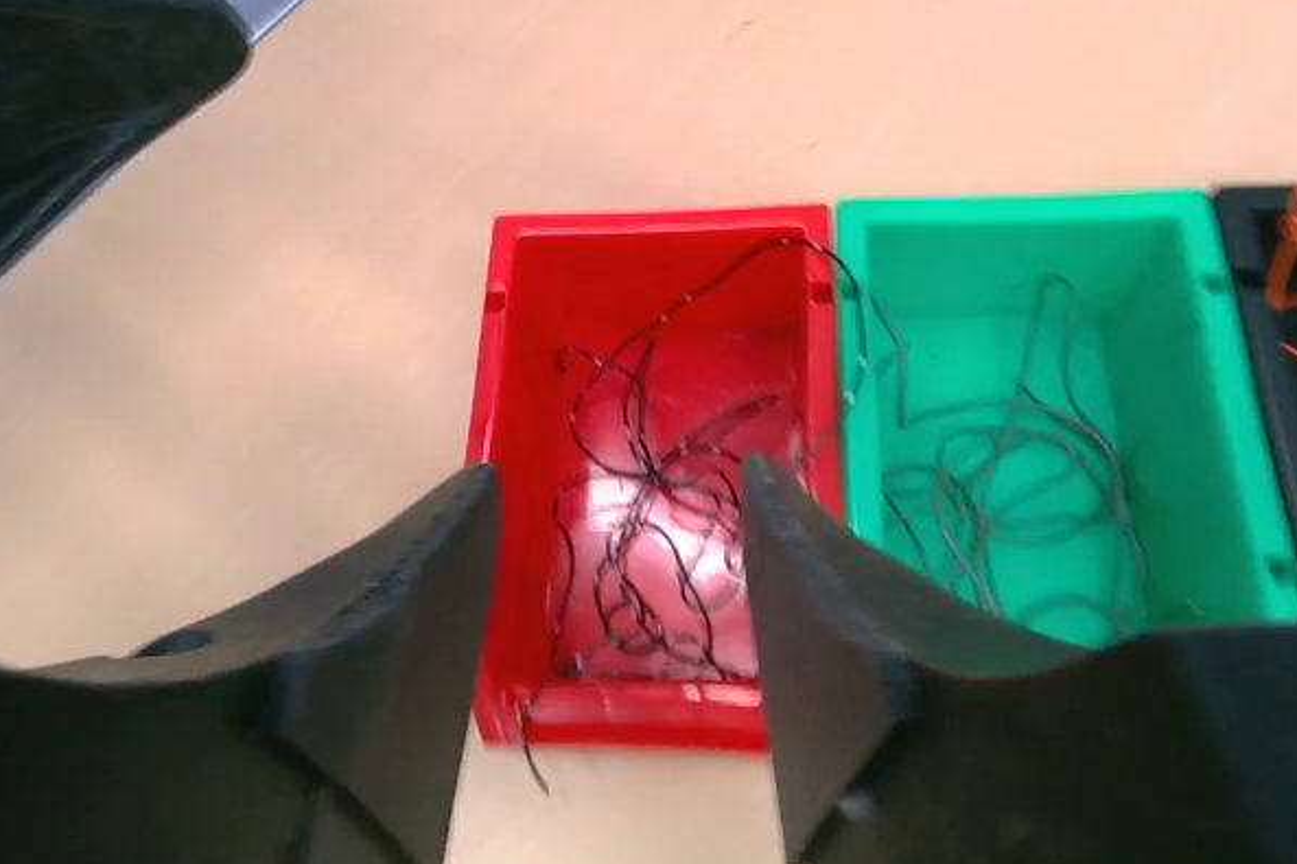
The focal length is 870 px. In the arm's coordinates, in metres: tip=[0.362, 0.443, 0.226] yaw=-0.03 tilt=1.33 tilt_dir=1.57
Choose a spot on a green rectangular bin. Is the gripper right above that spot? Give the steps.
Green rectangular bin: at (1018, 217)
Going straight down, the gripper lands at: (705, 646)
Gap right in the picture ≈ 0.113 m
Gap up in the picture ≈ 0.119 m
Picture right, in the arm's axes = (cos(yaw), sin(yaw)) = (cos(-0.03), sin(-0.03)) = (1.000, -0.030)
Picture up, in the arm's axes = (-sin(yaw), cos(yaw)) = (0.030, 1.000)
Move = gap right · picture right + gap up · picture up = 0.113 · (1.000, -0.030) + 0.119 · (0.030, 1.000) = (0.117, 0.116) m
Goal = tip + move = (0.362, 0.443) + (0.117, 0.116) = (0.479, 0.559) m
Distance to move = √(0.117² + 0.116²) = 0.165 m
Lined up (within 0.02 m)? 0.165 ≥ 0.02, so no
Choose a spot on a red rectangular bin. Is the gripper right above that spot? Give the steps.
Red rectangular bin: at (646, 232)
Going straight down, the gripper lands at: (705, 646)
Gap right in the picture ≈ -0.010 m
Gap up in the picture ≈ 0.127 m
Picture right, in the arm's axes = (cos(yaw), sin(yaw)) = (cos(-0.03), sin(-0.03)) = (1.000, -0.030)
Picture up, in the arm's axes = (-sin(yaw), cos(yaw)) = (0.030, 1.000)
Move = gap right · picture right + gap up · picture up = -0.010 · (1.000, -0.030) + 0.127 · (0.030, 1.000) = (-0.006, 0.127) m
Goal = tip + move = (0.362, 0.443) + (-0.006, 0.127) = (0.356, 0.570) m
Distance to move = √((-0.006)² + 0.127²) = 0.127 m
Lined up (within 0.02 m)? 0.127 ≥ 0.02, so no
